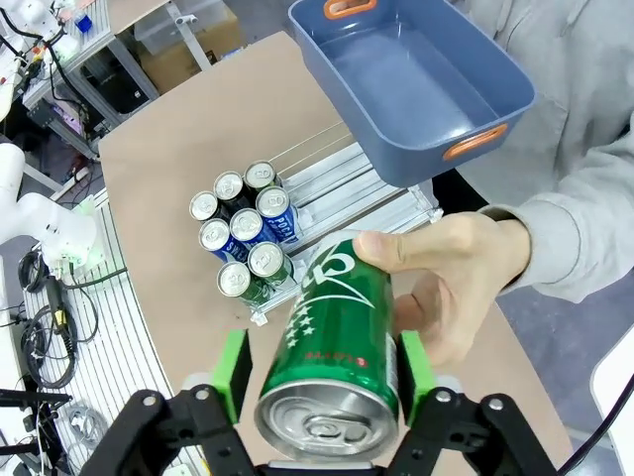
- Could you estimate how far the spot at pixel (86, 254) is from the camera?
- 85.0 cm
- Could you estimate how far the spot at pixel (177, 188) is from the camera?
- 73.3 cm
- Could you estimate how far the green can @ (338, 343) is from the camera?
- 11.0 cm
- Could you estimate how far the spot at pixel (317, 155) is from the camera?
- 70.1 cm
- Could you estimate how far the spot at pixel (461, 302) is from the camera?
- 20.3 cm
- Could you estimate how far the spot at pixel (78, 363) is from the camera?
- 79.4 cm
